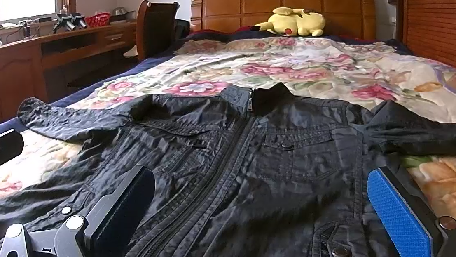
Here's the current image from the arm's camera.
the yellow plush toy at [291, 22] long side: 37 cm
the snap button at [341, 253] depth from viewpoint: 17 cm
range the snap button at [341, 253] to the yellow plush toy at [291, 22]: 158 cm
